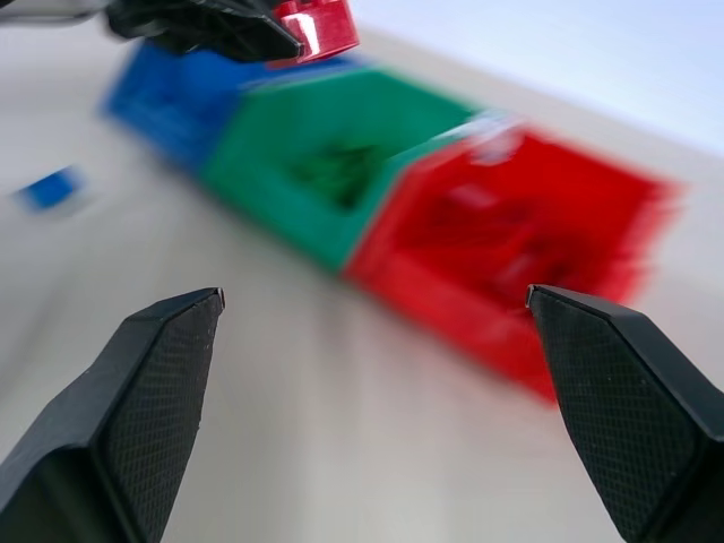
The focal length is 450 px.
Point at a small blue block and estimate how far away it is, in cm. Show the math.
Location: (46, 192)
Endpoints: (43, 178), (56, 204)
Size in pixels = √((56 − 43)² + (204 − 178)²) = 29 px
Real size ≈ 1.8 cm
Depth = focal length × real size / size in pixels = 450 × 1.8 / 29 = 27.9 cm
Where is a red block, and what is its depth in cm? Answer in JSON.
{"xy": [466, 232], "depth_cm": 25.6}
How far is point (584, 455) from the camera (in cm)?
7.9
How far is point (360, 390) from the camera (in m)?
0.225
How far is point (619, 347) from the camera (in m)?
0.070
